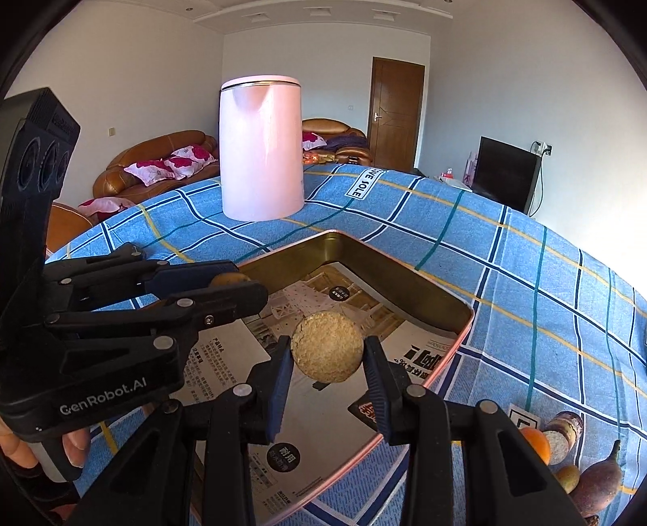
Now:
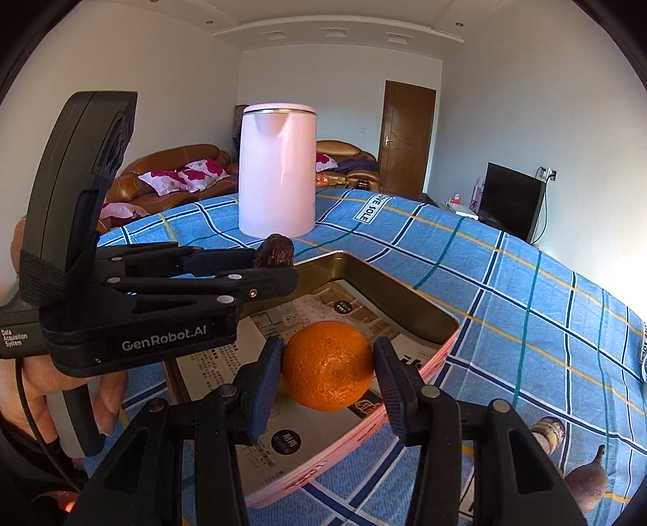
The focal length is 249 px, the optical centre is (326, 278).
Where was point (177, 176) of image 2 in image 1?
[163, 164]
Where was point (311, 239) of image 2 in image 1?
[301, 219]
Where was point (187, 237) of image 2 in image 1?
[168, 227]
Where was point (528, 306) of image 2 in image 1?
[536, 286]
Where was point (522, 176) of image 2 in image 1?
[516, 150]
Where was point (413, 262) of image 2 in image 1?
[413, 239]
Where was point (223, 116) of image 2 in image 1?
[208, 101]
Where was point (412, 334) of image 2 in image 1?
[419, 321]
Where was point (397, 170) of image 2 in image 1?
[387, 146]
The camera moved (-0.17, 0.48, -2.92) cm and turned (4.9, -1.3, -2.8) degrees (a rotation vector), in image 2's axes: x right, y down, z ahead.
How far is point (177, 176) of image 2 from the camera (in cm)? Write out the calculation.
In image 1: (163, 164)
Lens distortion: too large to triangulate
Depth ≈ 196.6 cm
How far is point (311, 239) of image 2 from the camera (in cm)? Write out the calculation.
In image 1: (301, 219)
Lens distortion: small
Without the rotation = (301, 219) rotated by (-4.9, 1.3, 2.8) degrees = (309, 240)
Disparity in x = 309 − 311 = -2 px, too small to triangulate
Depth ≈ 39.5 cm
